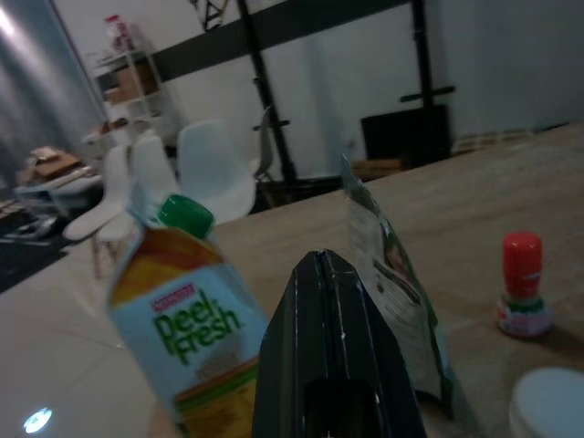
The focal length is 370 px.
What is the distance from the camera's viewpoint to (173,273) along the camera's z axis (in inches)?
7.10

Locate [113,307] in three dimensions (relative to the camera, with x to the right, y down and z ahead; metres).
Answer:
(-0.085, 0.041, 0.169)

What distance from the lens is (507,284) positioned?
0.31 m

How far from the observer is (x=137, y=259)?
0.17 meters

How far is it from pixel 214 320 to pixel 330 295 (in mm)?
121

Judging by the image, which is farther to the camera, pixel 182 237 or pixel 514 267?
pixel 514 267

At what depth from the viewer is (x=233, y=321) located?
192 mm

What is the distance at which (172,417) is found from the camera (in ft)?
0.60

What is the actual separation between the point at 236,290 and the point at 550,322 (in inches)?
12.19

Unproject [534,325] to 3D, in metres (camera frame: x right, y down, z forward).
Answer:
(0.205, 0.090, 0.311)

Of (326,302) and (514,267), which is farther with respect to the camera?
(514,267)

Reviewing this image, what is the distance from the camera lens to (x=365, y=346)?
7.1 cm

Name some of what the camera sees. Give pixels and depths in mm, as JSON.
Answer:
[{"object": "juice carton", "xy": [187, 319], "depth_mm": 182}]

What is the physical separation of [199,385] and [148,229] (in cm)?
8.4

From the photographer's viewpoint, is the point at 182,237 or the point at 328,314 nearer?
the point at 328,314

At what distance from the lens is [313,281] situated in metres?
0.09

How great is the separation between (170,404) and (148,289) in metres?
0.06

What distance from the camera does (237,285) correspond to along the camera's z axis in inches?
8.09
